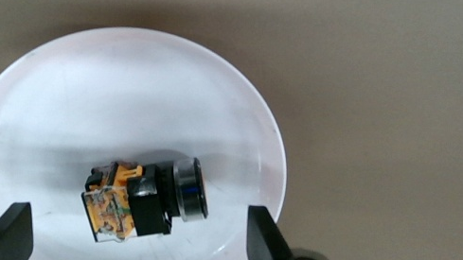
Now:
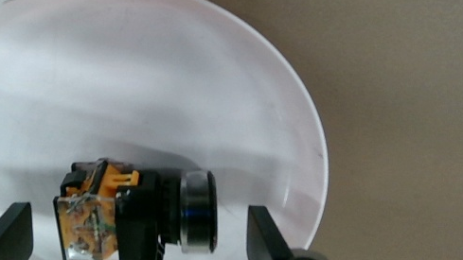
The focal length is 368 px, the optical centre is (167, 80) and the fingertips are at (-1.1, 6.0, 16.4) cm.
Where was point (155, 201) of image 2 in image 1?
[156, 185]
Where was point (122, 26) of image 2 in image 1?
[112, 59]
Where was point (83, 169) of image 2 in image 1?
[100, 171]
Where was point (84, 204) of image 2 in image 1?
[104, 194]
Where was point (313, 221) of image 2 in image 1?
[281, 188]
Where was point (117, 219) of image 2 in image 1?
[130, 203]
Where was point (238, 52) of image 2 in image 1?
[200, 66]
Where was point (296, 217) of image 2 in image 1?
[269, 188]
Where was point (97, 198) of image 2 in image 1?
[113, 188]
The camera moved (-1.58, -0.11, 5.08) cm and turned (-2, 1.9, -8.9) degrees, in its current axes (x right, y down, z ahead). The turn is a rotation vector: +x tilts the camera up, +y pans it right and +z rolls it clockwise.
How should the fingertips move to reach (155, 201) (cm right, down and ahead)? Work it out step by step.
Match in image 1: (156, 185)
Lens distortion: small
Corrected for the turn = (156, 185) rotated by (2, -1.9, 8.9) degrees = (129, 168)
Disparity in y = 168 - 201 = -33 px
Pixels from centre = 168 - 80 = 88 px
Depth = (focal length * move down - pixels from centre * move ahead) / disparity = (368 * (-0.11) - 88 * 5.08) / (-33) = (-40.48 - 447.04) / (-33) = -487.52 / (-33) = 14.8 cm
Right of the camera = (x - centre x) * depth / focal length = (155 - 167) * 14.8 / 368 = -0.5 cm
Down from the camera = (y - centre y) * depth / focal length = (201 - 80) * 14.8 / 368 = 4.9 cm
From the fingertips = (right, down, depth) - fingertips = (-0.5, 4.9, 14.8) - (-1.1, 6.0, 16.4) = (0.6, -1.1, -1.6) cm
Between the fingers? maybe
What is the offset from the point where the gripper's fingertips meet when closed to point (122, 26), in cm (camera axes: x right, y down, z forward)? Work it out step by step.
Match in image 1: (112, 59)
Lens distortion: small
Corrected for the turn = (112, 59) rotated by (2, -1.9, 8.9) degrees = (104, 37)
Disparity in x = 104 - 122 = -18 px
Pixels from centre = 104 - 167 = -63 px
Depth = (focal length * move right - pixels from centre * move ahead) / disparity = (368 * (-1.58) - (-63) * 5.08) / (-18) = (-581.44 - (-320.04)) / (-18) = -261.4 / (-18) = 14.5 cm
Right of the camera = (x - centre x) * depth / focal length = (122 - 167) * 14.5 / 368 = -1.8 cm
Down from the camera = (y - centre y) * depth / focal length = (26 - 80) * 14.5 / 368 = -2.1 cm
From the fingertips = (right, down, depth) - fingertips = (-1.8, -2.1, 14.5) - (-1.1, 6.0, 16.4) = (-0.7, -8.1, -1.9) cm
Between the fingers? no
